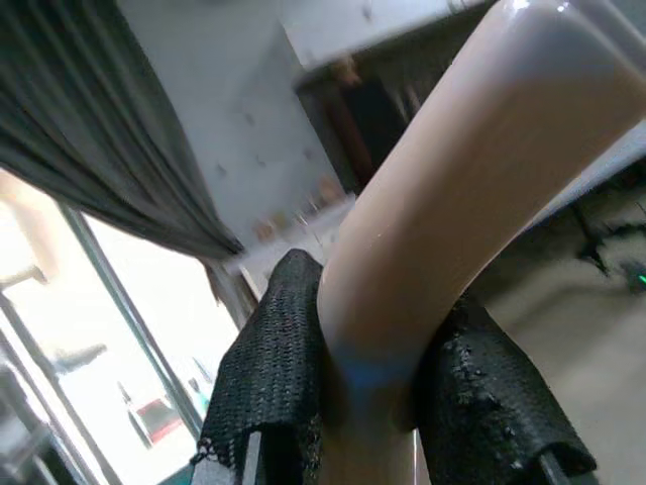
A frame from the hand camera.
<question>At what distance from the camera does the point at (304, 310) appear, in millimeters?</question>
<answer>64 millimeters</answer>
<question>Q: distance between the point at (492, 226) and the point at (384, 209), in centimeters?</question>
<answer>1.6 centimeters</answer>
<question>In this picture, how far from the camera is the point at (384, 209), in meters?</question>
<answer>0.061 meters</answer>
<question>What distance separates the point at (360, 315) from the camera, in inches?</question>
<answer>2.5 inches</answer>
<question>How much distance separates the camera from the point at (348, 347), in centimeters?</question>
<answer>6.5 centimeters</answer>
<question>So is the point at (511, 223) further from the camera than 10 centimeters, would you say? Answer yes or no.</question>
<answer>no</answer>
